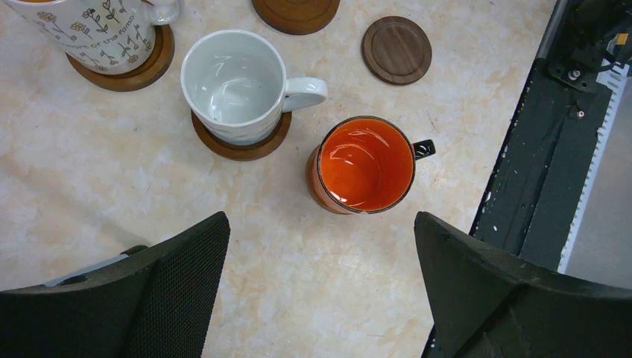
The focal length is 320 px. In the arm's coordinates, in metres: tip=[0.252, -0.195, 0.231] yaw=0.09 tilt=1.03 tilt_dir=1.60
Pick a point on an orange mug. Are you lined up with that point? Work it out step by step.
Orange mug: pixel (361, 163)
Where the gripper would land, going straight down: (302, 227)
Offset right in the picture ≈ 0.066 m
Offset up in the picture ≈ 0.071 m
Picture right, in the arm's axes = (cos(yaw), sin(yaw)) = (cos(0.09), sin(0.09)) = (0.996, 0.090)
Picture up, in the arm's axes = (-sin(yaw), cos(yaw)) = (-0.090, 0.996)
Move = offset right × picture right + offset up × picture up = 0.066 × (0.996, 0.090) + 0.071 × (-0.090, 0.996) = (0.059, 0.077) m
Goal = tip + move = (0.252, -0.195) + (0.059, 0.077) = (0.311, -0.118) m
Length of the move = √(0.059² + 0.077²) = 0.097 m
Lined up (within 0.02 m)? 0.097 ≥ 0.02, so no
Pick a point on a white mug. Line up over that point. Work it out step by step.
White mug: pixel (240, 91)
Where the gripper would land, going straight down: (302, 227)
Offset right in the picture ≈ -0.071 m
Offset up in the picture ≈ 0.148 m
Picture right, in the arm's axes = (cos(yaw), sin(yaw)) = (cos(0.09), sin(0.09)) = (0.996, 0.090)
Picture up, in the arm's axes = (-sin(yaw), cos(yaw)) = (-0.090, 0.996)
Move = offset right × picture right + offset up × picture up = -0.071 × (0.996, 0.090) + 0.148 × (-0.090, 0.996) = (-0.084, 0.141) m
Goal = tip + move = (0.252, -0.195) + (-0.084, 0.141) = (0.168, -0.054) m
Length of the move = √((-0.084)² + 0.141²) = 0.164 m
Lined up before the move (within 0.02 m)? 0.164 ≥ 0.02, so no
